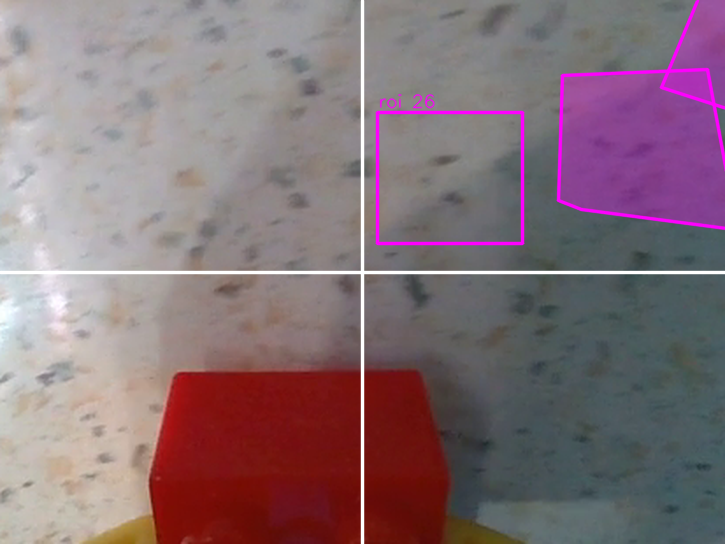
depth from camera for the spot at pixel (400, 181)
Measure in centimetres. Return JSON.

{"answer_cm": 8.6}

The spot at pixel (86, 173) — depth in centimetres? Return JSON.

{"answer_cm": 8.2}

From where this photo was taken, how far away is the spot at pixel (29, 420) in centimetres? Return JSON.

{"answer_cm": 9.3}

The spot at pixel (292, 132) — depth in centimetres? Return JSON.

{"answer_cm": 8.3}

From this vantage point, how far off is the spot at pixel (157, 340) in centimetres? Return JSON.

{"answer_cm": 9.1}

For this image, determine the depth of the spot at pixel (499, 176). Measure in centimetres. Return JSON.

{"answer_cm": 8.7}

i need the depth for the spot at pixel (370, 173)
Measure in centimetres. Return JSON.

{"answer_cm": 8.6}

